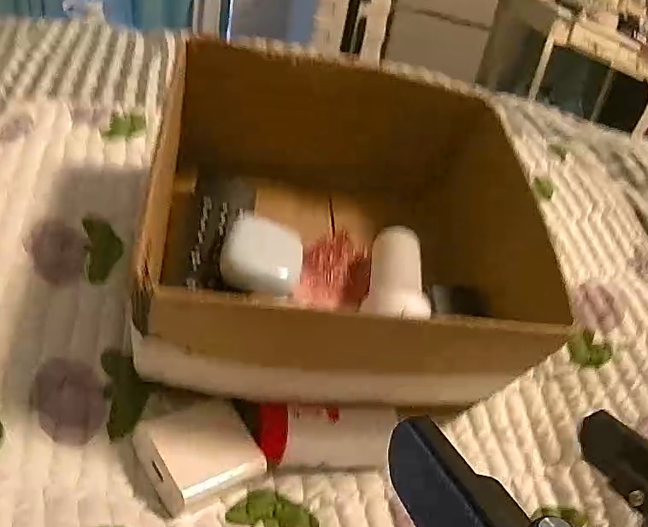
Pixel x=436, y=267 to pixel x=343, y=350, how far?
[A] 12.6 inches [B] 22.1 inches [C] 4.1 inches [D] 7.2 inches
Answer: [D] 7.2 inches
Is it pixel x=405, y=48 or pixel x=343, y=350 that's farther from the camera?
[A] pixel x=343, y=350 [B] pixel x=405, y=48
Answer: [B] pixel x=405, y=48
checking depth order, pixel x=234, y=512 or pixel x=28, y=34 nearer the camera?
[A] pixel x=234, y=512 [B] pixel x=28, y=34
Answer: [A] pixel x=234, y=512
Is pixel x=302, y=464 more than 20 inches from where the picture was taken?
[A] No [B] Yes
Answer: [A] No
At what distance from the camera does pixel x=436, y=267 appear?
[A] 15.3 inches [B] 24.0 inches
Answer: [A] 15.3 inches
